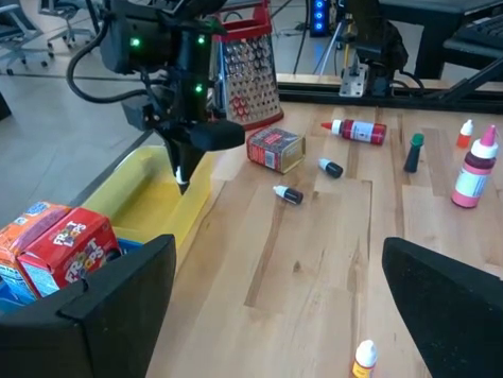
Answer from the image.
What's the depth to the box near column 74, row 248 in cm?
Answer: 30 cm.
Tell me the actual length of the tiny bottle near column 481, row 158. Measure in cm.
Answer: 10 cm.
